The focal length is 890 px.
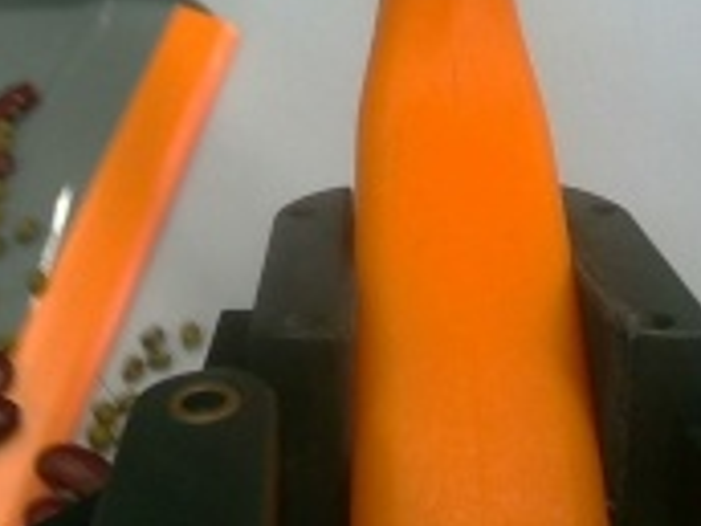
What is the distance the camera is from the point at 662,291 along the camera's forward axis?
83 mm

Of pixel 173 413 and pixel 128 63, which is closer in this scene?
pixel 173 413

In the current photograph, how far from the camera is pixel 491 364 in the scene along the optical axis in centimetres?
8.3

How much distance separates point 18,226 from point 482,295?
0.143 metres

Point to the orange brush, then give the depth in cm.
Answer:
[462, 132], 10.0 cm

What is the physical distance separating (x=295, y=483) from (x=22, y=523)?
0.107 metres

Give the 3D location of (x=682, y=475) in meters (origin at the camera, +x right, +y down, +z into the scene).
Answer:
(0.030, 0.019, 0.079)

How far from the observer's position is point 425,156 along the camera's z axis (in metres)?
0.097

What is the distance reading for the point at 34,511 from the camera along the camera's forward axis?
0.169 meters

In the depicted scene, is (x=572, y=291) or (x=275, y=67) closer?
(x=572, y=291)

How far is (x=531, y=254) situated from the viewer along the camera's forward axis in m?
0.090

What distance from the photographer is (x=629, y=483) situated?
80 mm

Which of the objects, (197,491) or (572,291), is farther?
(572,291)

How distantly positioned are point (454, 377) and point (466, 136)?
0.030 metres

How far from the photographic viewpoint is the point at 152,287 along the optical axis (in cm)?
19.2

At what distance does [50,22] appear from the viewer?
0.755ft

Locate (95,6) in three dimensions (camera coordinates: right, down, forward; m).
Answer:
(-0.068, -0.069, 0.233)

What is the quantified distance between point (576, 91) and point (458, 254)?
14.2 cm
